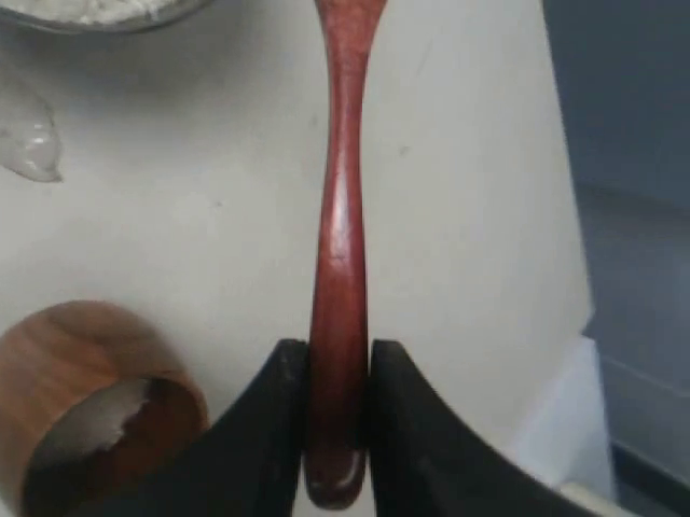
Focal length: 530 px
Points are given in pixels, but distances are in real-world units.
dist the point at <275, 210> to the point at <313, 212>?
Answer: 2.8 cm
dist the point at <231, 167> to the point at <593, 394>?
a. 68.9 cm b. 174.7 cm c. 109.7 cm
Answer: a.
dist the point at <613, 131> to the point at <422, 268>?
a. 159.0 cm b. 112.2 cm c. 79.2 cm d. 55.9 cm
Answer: d.
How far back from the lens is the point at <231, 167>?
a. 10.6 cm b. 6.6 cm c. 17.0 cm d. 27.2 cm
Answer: d.
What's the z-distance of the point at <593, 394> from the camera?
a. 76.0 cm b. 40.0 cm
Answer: a.
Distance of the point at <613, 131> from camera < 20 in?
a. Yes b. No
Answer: b.
